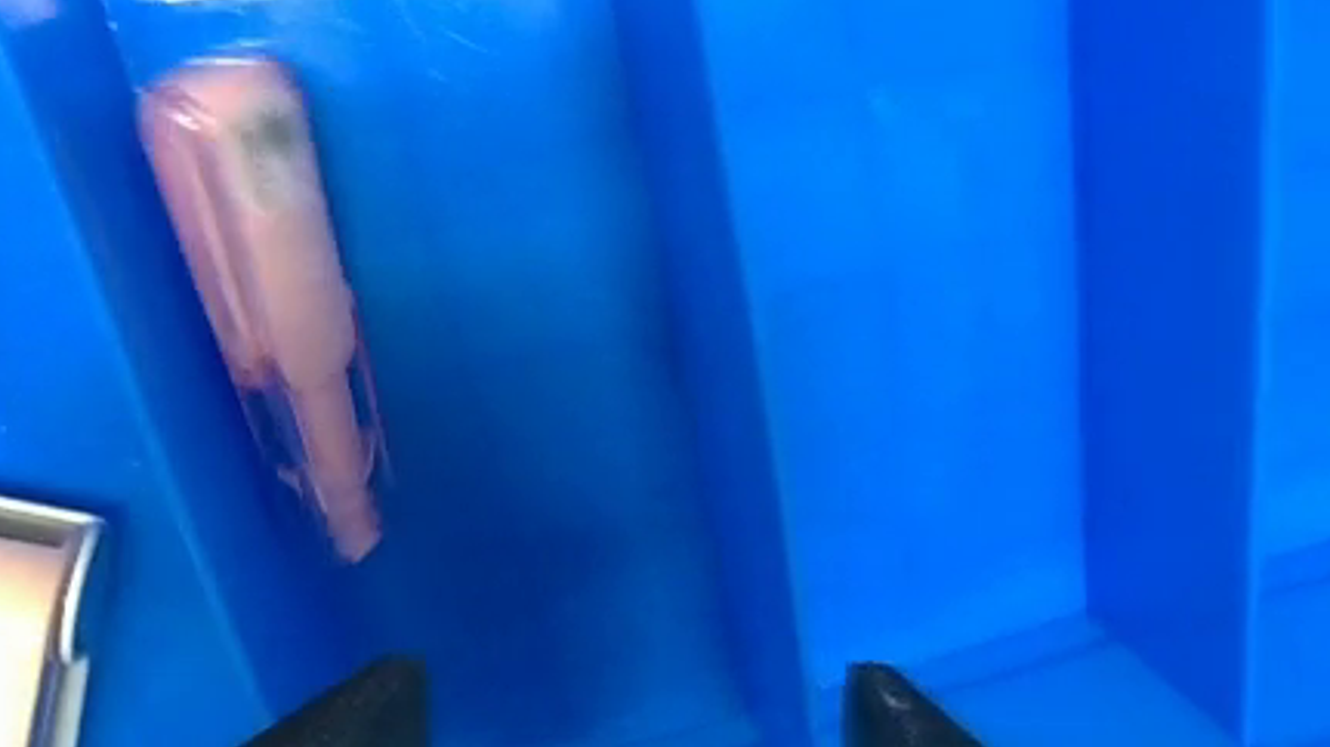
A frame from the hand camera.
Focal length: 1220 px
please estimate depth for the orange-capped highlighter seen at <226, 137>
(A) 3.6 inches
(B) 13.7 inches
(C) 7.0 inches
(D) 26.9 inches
C

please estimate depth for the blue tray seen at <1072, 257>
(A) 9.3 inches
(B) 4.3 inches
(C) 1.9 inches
A

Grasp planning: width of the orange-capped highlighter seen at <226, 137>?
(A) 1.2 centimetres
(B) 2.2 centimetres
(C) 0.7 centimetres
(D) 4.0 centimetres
B

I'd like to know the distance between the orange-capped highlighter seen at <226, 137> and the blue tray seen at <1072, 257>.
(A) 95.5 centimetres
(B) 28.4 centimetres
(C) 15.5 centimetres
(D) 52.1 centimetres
C

